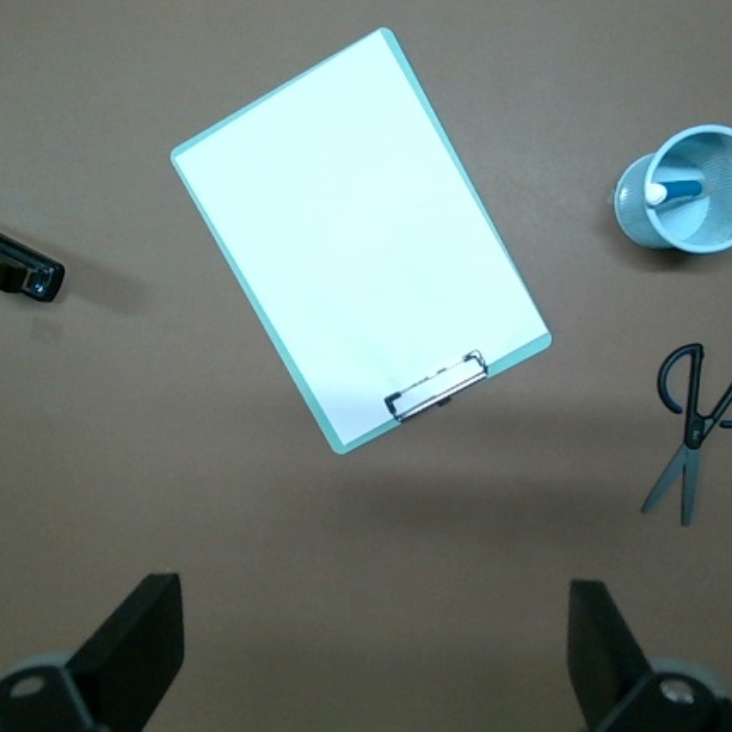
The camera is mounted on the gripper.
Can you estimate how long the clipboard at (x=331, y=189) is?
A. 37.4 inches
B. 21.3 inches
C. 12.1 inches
C
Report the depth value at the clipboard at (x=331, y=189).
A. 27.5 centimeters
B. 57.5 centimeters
B
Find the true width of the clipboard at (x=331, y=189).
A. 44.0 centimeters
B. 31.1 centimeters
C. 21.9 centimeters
C
